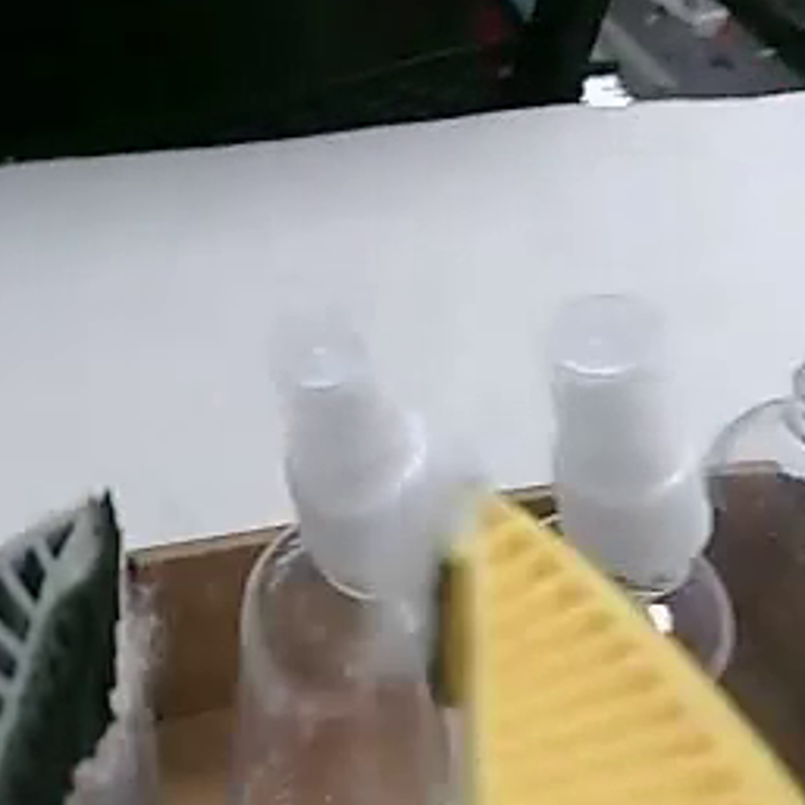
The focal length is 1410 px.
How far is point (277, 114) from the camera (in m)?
0.698
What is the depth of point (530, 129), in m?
0.534
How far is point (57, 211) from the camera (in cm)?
49.0
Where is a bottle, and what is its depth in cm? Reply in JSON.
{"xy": [634, 505], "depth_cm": 20.9}
